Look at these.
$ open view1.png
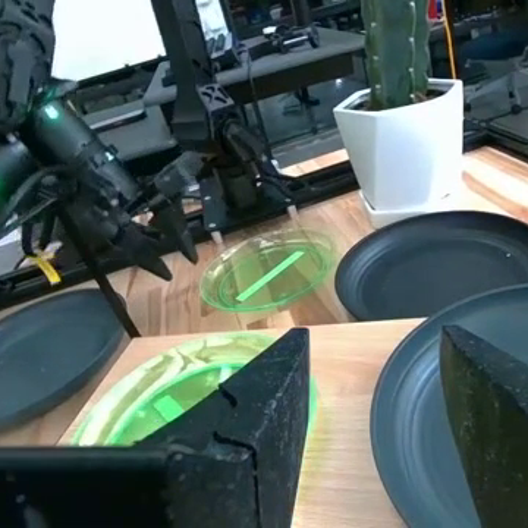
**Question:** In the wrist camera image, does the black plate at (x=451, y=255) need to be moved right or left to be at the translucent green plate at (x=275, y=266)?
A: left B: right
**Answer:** A

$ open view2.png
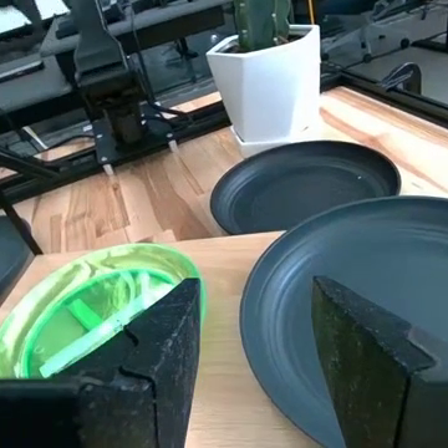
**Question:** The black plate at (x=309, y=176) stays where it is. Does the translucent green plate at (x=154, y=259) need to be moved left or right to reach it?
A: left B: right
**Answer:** B

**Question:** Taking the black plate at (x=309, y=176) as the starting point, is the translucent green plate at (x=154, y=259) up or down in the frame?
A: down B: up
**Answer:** A

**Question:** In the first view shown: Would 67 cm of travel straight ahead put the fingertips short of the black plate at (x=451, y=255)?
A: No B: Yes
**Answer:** A

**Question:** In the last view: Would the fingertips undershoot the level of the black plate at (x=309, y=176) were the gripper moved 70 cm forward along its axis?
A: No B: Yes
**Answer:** A

